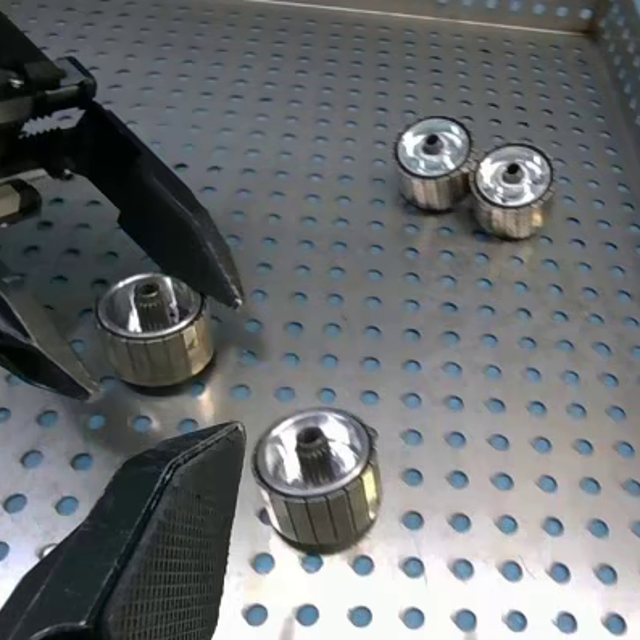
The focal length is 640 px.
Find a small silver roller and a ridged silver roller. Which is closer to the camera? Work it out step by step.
Small silver roller: pixel (432, 149), depth ≈ 26.7 cm
Ridged silver roller: pixel (318, 474), depth ≈ 17.7 cm
Comparison: 17.7 < 26.7
Closer: ridged silver roller
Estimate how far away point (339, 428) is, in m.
0.19
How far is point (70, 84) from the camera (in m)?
0.18
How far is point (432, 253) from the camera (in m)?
0.27
